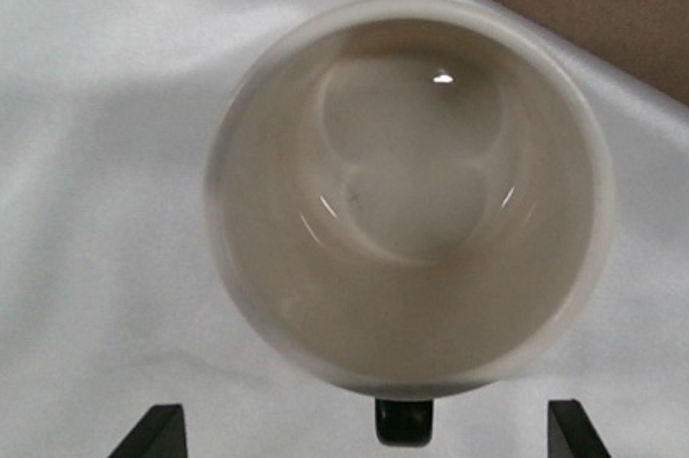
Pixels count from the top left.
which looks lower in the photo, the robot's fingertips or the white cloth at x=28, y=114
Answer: the robot's fingertips
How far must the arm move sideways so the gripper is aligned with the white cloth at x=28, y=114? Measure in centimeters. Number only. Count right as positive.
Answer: -12.7
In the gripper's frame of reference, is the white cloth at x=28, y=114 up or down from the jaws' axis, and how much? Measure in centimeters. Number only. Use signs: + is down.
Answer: -7.6
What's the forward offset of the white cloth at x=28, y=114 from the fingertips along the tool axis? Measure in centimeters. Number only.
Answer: 7.7
